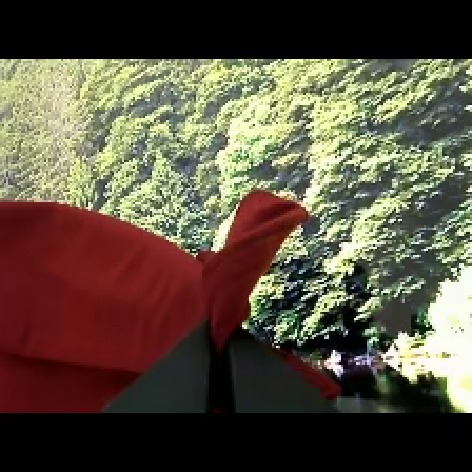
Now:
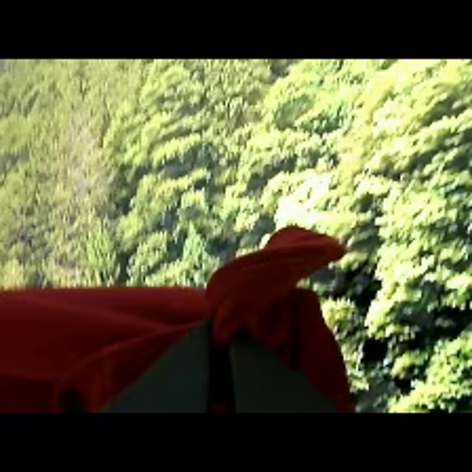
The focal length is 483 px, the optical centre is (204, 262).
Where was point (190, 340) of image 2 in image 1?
on the gripper
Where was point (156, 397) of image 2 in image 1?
on the gripper
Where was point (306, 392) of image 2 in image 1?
on the gripper
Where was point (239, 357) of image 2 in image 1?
on the gripper
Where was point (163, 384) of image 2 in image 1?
on the gripper
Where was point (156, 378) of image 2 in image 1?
on the gripper
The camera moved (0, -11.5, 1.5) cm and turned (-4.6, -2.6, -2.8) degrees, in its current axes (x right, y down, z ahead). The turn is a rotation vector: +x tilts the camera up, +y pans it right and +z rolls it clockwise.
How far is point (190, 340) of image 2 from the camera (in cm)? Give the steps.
Match in image 1: it moves with the camera, so can't triangulate
Estimated depth ≈ 14.0 cm
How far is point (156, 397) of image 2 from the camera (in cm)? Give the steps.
Match in image 1: it moves with the camera, so can't triangulate
Estimated depth ≈ 10.7 cm
